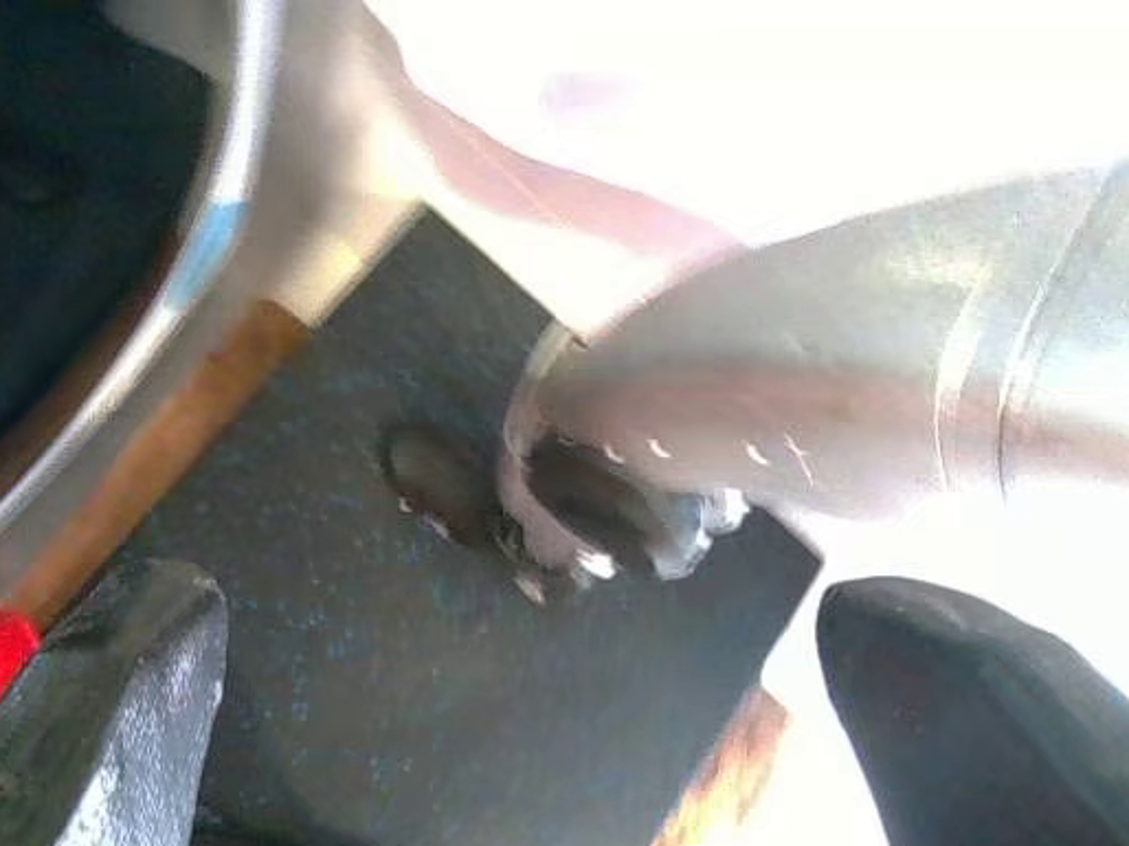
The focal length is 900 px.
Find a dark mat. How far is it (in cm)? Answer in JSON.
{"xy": [389, 660], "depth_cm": 70.5}
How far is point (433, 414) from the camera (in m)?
0.73
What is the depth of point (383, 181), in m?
0.80
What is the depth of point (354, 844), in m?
0.69
